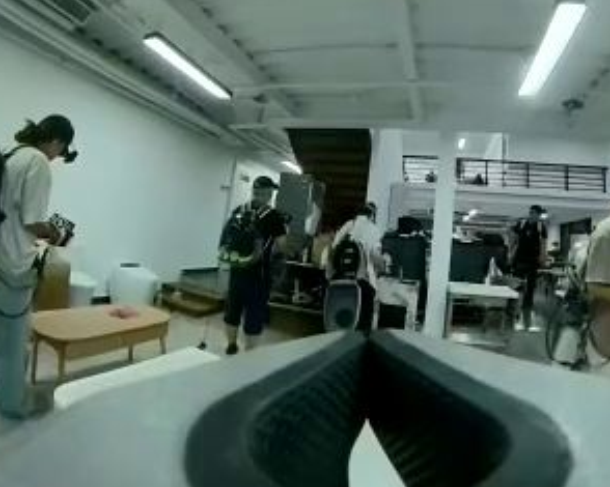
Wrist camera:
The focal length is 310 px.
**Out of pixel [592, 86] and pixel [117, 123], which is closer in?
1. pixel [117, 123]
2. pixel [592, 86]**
2

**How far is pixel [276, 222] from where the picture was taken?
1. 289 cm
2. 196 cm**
1

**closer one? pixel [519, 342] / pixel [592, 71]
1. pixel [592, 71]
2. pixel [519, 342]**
1

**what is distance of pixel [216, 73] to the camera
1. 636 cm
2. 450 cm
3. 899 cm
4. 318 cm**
4

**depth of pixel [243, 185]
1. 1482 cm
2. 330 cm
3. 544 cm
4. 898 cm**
3

